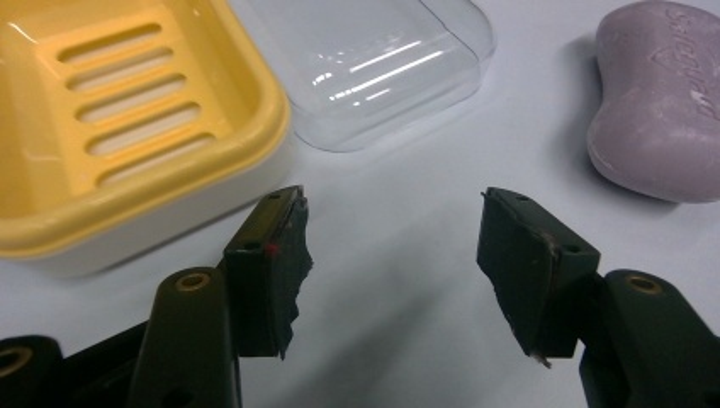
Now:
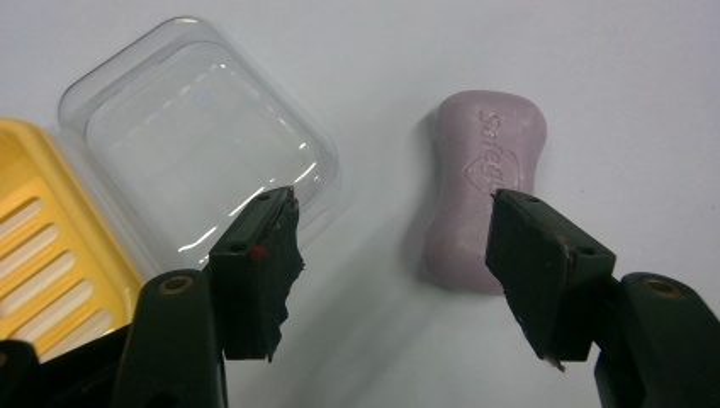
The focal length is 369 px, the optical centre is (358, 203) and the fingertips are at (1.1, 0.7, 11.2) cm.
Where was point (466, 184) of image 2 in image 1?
[655, 67]
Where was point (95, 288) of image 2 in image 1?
[202, 111]
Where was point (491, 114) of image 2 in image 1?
[679, 13]
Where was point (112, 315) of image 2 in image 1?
[215, 140]
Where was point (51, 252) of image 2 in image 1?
[159, 71]
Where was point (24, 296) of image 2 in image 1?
[112, 107]
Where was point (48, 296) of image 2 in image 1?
[143, 110]
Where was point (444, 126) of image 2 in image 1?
[617, 26]
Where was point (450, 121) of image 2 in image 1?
[628, 19]
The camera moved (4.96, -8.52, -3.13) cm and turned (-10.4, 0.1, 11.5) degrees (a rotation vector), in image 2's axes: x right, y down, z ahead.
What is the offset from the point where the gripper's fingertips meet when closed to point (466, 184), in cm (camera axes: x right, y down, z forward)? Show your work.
Same point in image 1: (655, 67)
Lens distortion: small
With the camera's turn undone = (655, 67) rotated by (10.4, -0.1, -11.5) degrees = (642, -80)
Disparity in y = -80 - 184 = -264 px
Pixels from centre = -80 - 203 = -283 px
Depth = (focal length * move down - pixels from centre * move ahead) / disparity = (369 * (-8.52) - (-283) * (-3.13)) / (-264) = (-3143.88 - 885.79) / (-264) = -4029.67 / (-264) = 15.3 cm
Right of the camera = (x - centre x) * depth / focal length = (466 - 358) * 15.3 / 369 = 4.5 cm
Down from the camera = (y - centre y) * depth / focal length = (184 - 203) * 15.3 / 369 = -0.8 cm
From the fingertips = (right, down, depth) - fingertips = (4.5, -0.8, 15.3) - (1.1, 0.7, 11.2) = (3.4, -1.5, 4.1) cm
Is that point where the fingertips would close? no
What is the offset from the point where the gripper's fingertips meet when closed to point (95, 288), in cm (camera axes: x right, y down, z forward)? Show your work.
Same point in image 1: (202, 111)
Lens distortion: small
With the camera's turn undone = (202, 111) rotated by (10.4, -0.1, -11.5) degrees = (169, 72)
Disparity in y = 72 - 288 = -216 px
Pixels from centre = 72 - 203 = -131 px
Depth = (focal length * move down - pixels from centre * move ahead) / disparity = (369 * (-8.52) - (-131) * (-3.13)) / (-216) = (-3143.88 - 410.03) / (-216) = -3553.91 / (-216) = 16.5 cm
Right of the camera = (x - centre x) * depth / focal length = (95 - 358) * 16.5 / 369 = -11.8 cm
Down from the camera = (y - centre y) * depth / focal length = (288 - 203) * 16.5 / 369 = 3.8 cm
From the fingertips = (right, down, depth) - fingertips = (-11.8, 3.8, 16.5) - (1.1, 0.7, 11.2) = (-12.9, 3.1, 5.3) cm
Is that point where the fingertips would close? no
